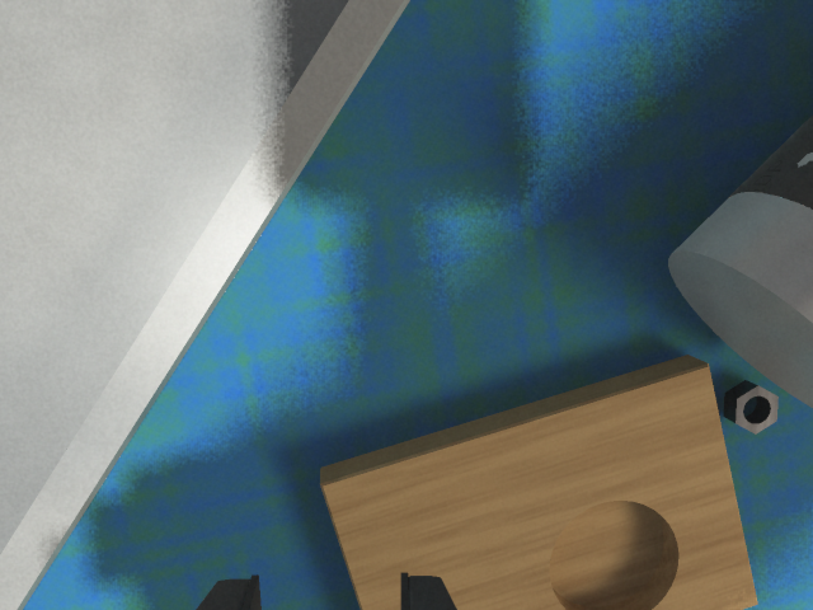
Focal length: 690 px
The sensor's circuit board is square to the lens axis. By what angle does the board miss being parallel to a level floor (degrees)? approximately 11°
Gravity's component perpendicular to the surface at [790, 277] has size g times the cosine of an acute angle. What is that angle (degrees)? approximately 43°
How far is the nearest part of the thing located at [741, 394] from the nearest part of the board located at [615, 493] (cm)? approximately 0.5 cm
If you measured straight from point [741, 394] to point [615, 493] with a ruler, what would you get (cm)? approximately 3.6 cm
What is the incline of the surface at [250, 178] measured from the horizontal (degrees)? approximately 0°
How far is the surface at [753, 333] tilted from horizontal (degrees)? approximately 90°
